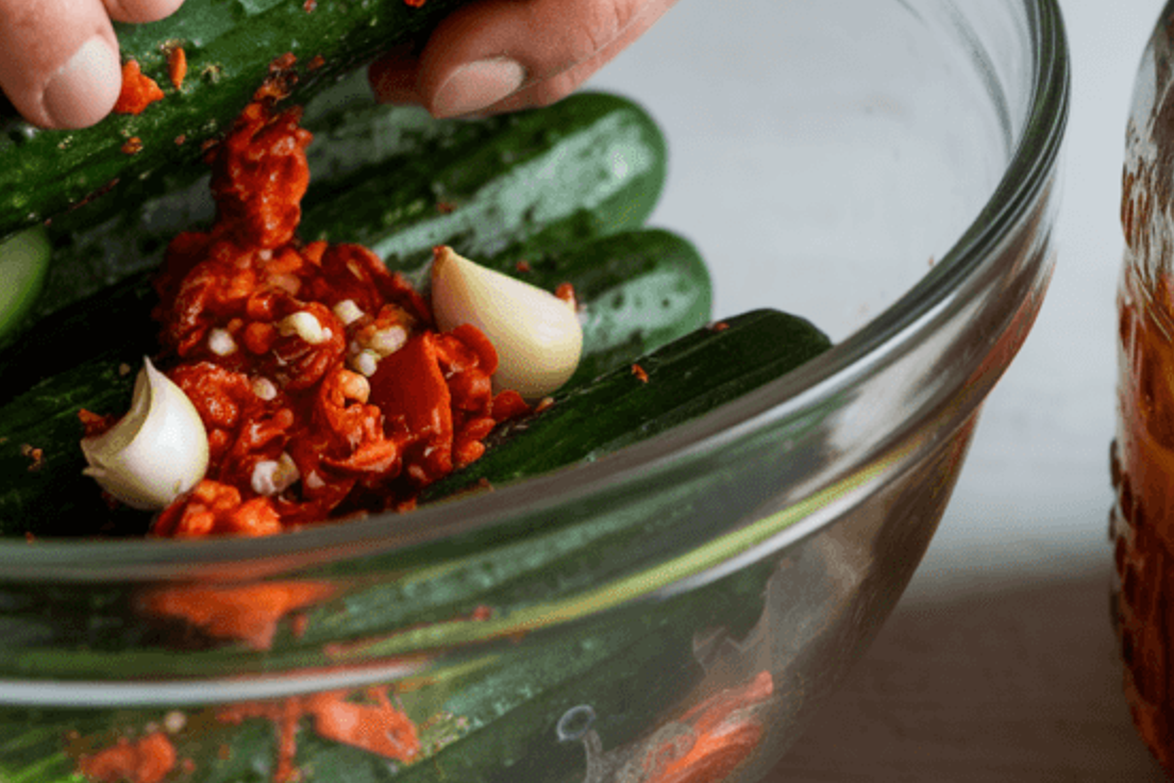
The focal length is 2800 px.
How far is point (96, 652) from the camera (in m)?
0.331
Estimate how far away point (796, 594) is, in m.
0.376
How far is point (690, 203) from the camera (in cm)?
54.7
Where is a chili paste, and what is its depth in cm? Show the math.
Location: (309, 356)
Edges: (213, 152), (379, 509)
Apparent size = √((379 − 213)² + (509 − 152)²) = 394 px
Physical size ≈ 5.8 cm
Depth = focal length × physical size / apparent size = 2800 × 5.8 / 394 = 41.2 cm
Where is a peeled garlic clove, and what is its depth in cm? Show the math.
Location: (509, 322)
Edges: (434, 260), (573, 375)
Apparent size = √((573 − 434)² + (375 − 260)²) = 180 px
Physical size ≈ 2.7 cm
Depth = focal length × physical size / apparent size = 2800 × 2.7 / 180 = 42.0 cm
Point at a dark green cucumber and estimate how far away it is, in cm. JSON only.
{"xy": [47, 426], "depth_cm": 42.0}
